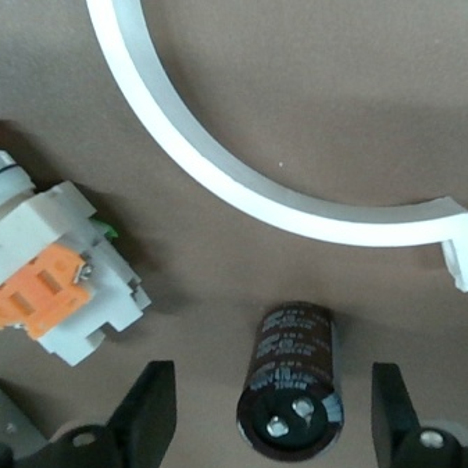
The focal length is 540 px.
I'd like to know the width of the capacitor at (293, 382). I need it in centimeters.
Around 2.5 cm, I'd say.
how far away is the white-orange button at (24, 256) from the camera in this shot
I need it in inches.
Its depth is about 6.1 in.
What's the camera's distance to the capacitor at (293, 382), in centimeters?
The camera is 14.5 cm from the capacitor at (293, 382).
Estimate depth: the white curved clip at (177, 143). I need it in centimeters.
14.9 cm from the camera.
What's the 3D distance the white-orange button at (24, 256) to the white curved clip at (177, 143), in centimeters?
The distance is about 5.6 cm.
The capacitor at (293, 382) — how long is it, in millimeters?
About 51 mm.
